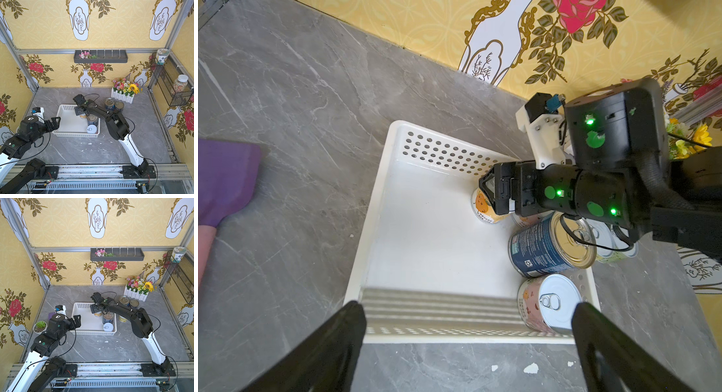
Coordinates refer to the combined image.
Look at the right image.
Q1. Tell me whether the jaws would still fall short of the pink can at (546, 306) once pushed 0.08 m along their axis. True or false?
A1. True

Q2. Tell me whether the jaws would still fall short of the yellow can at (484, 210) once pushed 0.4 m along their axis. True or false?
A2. False

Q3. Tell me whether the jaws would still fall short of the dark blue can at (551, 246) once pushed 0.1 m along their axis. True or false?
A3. True

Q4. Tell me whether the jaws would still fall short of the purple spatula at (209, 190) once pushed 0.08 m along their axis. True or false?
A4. True

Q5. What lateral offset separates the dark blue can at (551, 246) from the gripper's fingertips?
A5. 12.3 cm right

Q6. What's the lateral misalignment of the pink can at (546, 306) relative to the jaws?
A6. 11.8 cm right

